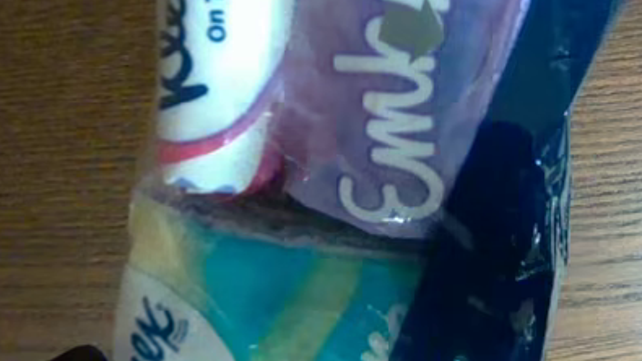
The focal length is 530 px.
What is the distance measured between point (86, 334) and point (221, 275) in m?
0.096

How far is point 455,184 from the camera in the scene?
0.065 meters

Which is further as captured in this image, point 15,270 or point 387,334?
point 15,270

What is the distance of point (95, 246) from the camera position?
13.8 cm

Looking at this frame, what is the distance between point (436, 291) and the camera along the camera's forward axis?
6.7 cm

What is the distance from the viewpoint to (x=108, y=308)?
143 millimetres

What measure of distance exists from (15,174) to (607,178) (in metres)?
0.143

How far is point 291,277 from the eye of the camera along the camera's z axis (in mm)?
67

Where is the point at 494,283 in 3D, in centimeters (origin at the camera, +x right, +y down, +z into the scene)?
(2.3, 1.4, 6.7)

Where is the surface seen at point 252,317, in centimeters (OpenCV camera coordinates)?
(-0.8, 1.7, 6.8)

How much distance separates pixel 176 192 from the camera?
0.221 feet

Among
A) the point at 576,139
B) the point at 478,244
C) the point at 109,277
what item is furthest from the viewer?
the point at 109,277

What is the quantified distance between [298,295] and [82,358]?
4.5 centimetres

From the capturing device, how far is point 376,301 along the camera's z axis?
2.64 inches

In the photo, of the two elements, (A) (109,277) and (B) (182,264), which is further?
(A) (109,277)

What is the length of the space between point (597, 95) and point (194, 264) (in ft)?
0.323

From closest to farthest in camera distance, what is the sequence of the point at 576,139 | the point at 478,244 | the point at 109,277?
the point at 478,244 → the point at 576,139 → the point at 109,277

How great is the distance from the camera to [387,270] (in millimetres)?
66

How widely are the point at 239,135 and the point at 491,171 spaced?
3.1 cm

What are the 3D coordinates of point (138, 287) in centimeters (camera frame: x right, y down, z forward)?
(-2.3, 1.4, 7.1)

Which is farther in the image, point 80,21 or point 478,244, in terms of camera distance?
point 80,21

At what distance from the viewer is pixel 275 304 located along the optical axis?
0.068 metres

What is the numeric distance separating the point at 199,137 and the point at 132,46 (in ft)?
0.230
